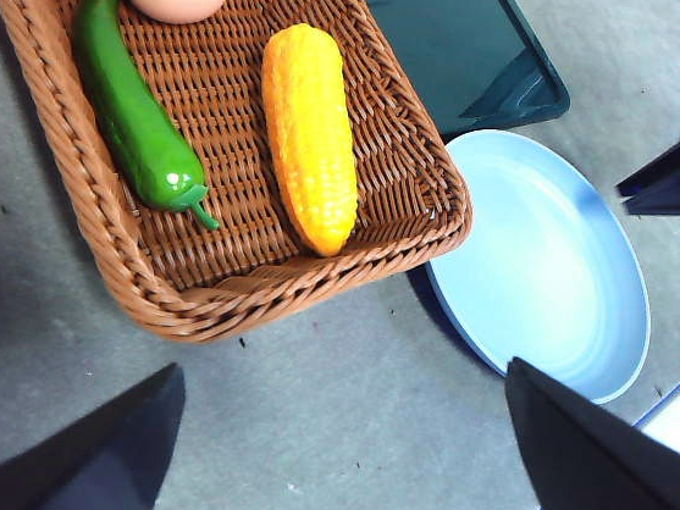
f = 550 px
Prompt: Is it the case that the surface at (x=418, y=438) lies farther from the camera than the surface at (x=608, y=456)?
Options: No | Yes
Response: Yes

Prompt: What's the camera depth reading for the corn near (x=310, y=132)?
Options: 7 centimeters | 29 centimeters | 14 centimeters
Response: 29 centimeters

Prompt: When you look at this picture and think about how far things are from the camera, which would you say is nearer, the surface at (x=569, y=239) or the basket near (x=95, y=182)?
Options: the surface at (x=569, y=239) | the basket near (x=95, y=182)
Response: the basket near (x=95, y=182)

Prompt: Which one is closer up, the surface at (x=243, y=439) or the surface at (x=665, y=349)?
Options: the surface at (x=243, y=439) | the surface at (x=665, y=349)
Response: the surface at (x=243, y=439)

